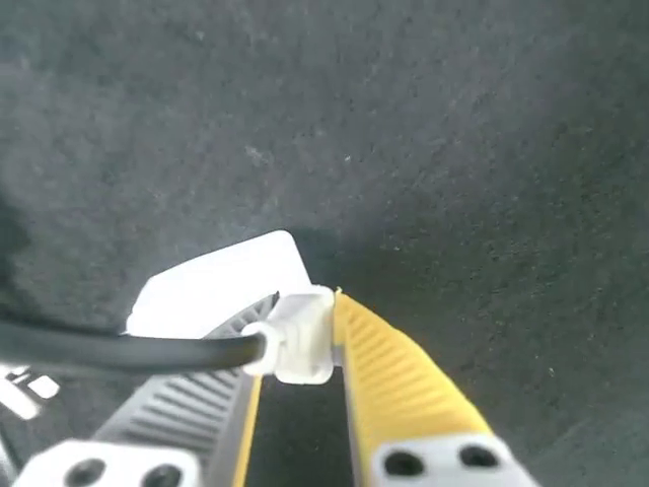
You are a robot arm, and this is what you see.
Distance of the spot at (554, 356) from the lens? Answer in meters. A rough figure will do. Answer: 0.16
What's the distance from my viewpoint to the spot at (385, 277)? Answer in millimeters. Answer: 142
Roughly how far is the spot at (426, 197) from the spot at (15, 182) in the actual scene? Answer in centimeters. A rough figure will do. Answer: 11
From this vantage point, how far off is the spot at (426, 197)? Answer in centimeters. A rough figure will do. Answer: 13
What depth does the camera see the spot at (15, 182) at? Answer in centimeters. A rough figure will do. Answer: 13
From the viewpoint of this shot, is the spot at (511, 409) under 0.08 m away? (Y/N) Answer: N
